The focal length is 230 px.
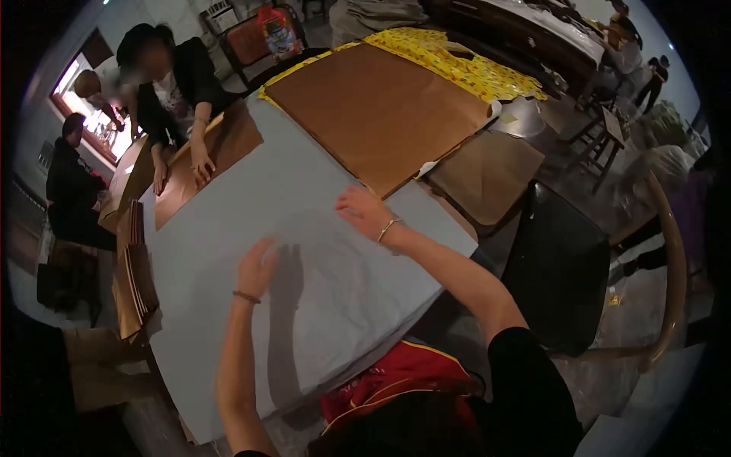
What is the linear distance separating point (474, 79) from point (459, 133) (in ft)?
1.038

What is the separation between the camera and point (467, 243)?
46.5 centimetres

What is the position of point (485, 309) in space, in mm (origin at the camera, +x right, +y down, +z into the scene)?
(168, 112, 281)

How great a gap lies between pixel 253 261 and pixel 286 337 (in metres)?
0.174

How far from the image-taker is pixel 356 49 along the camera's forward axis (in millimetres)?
793

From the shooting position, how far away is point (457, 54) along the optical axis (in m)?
1.209

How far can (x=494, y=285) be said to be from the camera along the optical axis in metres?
0.287

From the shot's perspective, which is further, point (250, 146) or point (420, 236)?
point (250, 146)

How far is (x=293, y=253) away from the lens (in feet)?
1.594

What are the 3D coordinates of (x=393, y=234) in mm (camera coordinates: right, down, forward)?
(46, 8, 378)

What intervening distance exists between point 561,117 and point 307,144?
96.6 centimetres

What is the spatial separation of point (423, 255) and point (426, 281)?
0.112 metres

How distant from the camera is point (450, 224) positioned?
1.574ft

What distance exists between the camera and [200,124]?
55.7 centimetres

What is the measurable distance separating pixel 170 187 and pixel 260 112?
1.485 feet

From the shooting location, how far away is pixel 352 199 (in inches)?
16.26

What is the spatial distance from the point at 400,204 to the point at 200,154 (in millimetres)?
639

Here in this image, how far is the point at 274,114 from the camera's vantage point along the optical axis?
26.27 inches

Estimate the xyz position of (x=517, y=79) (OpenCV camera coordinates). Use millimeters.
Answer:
(626, -616, 662)
